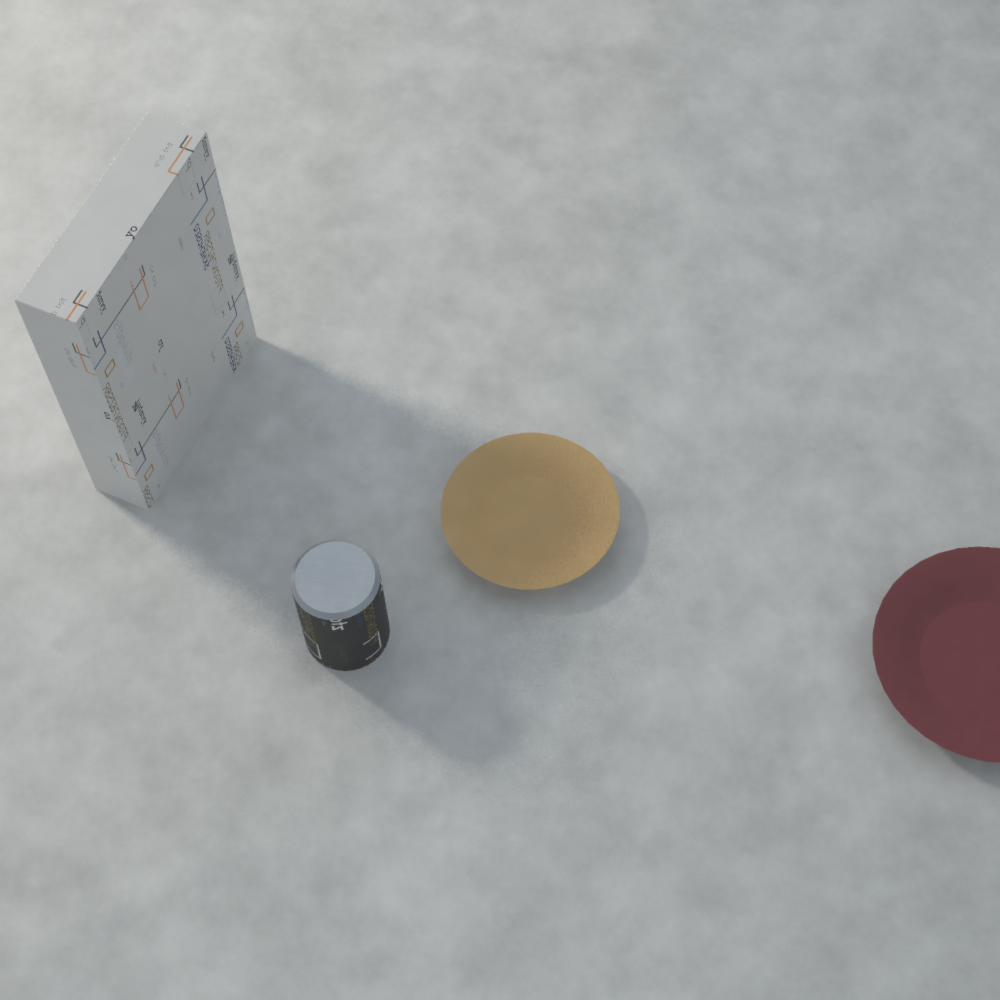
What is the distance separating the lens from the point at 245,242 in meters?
1.848

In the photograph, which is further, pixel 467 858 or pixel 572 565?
pixel 572 565

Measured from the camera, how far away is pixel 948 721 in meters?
1.572

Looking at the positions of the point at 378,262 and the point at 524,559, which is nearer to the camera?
the point at 524,559

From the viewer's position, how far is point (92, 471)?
1682mm

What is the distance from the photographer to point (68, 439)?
1.742 m

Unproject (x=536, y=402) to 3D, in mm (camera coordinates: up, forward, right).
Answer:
(91, 1748, 34)

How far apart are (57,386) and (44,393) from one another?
217 millimetres

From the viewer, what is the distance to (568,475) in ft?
5.572

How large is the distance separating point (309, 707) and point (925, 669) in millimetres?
526

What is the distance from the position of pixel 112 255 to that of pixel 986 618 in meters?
0.796

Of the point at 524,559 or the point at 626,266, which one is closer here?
the point at 524,559

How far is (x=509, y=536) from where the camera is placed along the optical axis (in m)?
1.675

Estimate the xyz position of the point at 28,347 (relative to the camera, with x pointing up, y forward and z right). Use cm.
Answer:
(14.6, 179.3, -45.0)

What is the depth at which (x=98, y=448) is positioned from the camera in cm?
163.2

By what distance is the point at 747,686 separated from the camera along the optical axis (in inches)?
63.08

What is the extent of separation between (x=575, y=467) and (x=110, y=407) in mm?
419
